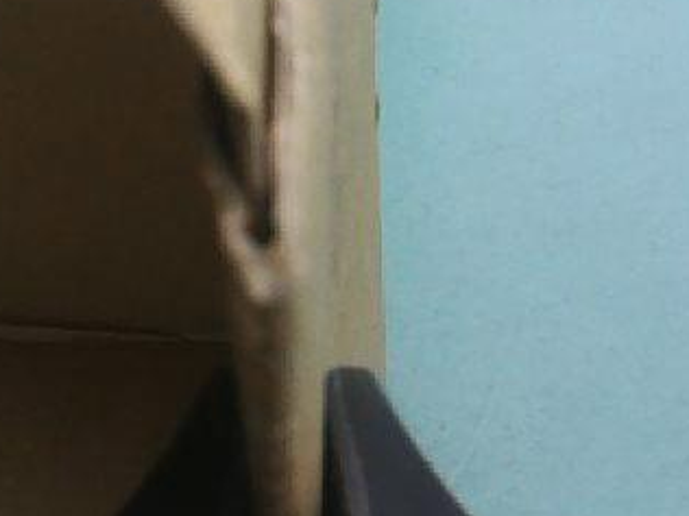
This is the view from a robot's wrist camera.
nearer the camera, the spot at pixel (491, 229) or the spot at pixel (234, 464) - the spot at pixel (234, 464)
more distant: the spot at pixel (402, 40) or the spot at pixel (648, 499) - the spot at pixel (402, 40)
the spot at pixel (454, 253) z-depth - 284 millimetres
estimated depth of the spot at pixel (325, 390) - 111 millimetres
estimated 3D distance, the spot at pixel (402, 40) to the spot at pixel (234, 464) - 246 millimetres
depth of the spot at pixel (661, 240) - 284 millimetres
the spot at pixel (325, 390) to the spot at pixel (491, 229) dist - 182 millimetres
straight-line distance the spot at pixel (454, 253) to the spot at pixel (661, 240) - 53 millimetres
